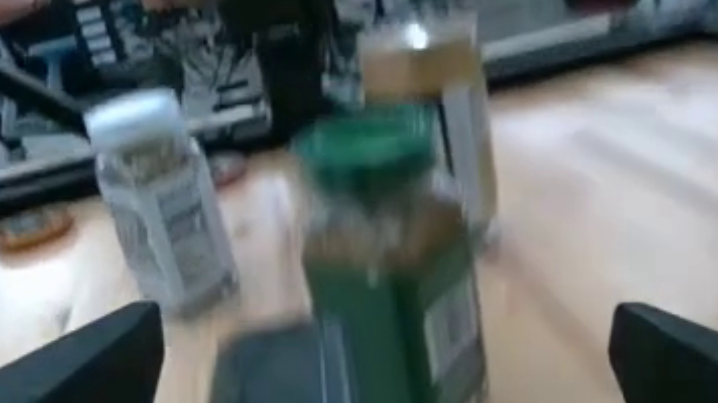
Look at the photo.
**Question:** How far off are the gripper fingertips from the green lid (cm)? A rough figure will do. Number only.
**Answer:** 8

**Question:** Compute the distance from the fingertips to the green-lidded jar at x=388, y=264. I need it in cm. A rough figure will do. Number only.
**Answer:** 8

